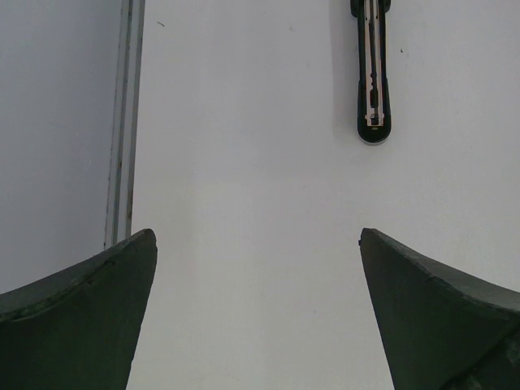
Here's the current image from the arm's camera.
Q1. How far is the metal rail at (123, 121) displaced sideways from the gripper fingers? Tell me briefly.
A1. 6 inches to the left, more or less.

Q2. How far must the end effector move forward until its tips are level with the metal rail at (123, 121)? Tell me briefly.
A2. 10 inches more.

